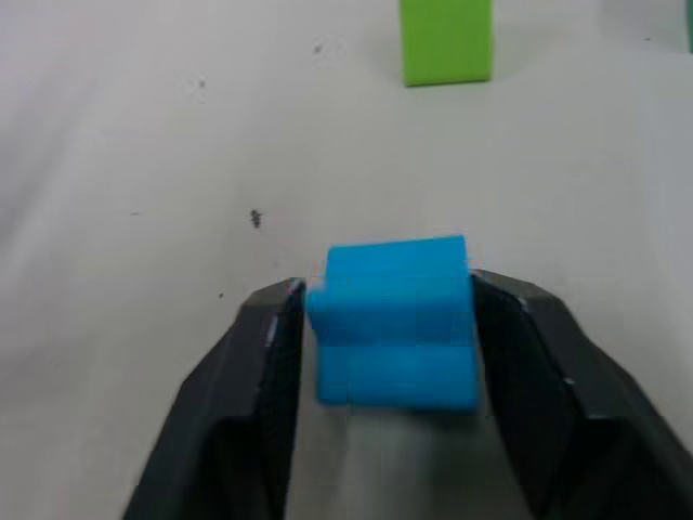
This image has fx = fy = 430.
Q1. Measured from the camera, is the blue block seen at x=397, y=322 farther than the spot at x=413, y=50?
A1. no

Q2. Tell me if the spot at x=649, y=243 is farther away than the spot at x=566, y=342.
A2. yes

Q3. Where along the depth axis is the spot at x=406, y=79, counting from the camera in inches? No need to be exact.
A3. 6 inches

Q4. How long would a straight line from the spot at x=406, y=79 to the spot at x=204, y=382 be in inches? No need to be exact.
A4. 5 inches

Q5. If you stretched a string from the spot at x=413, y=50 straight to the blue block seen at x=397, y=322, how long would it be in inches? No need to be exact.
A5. 4 inches

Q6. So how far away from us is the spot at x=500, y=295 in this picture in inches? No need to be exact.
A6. 3 inches

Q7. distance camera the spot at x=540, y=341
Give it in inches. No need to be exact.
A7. 3 inches

